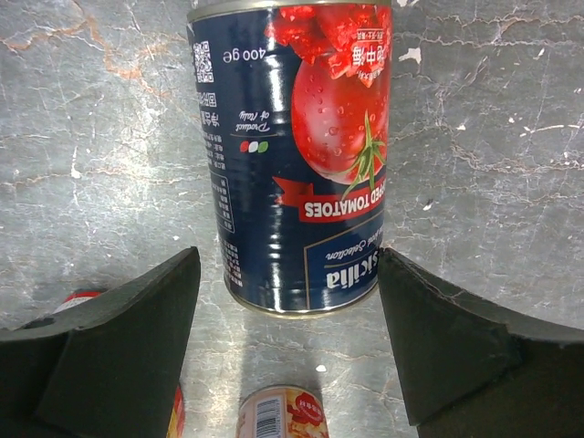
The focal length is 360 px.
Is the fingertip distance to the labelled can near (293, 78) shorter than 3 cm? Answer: no
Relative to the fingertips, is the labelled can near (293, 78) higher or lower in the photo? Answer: higher
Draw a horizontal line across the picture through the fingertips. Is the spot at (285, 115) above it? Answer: yes
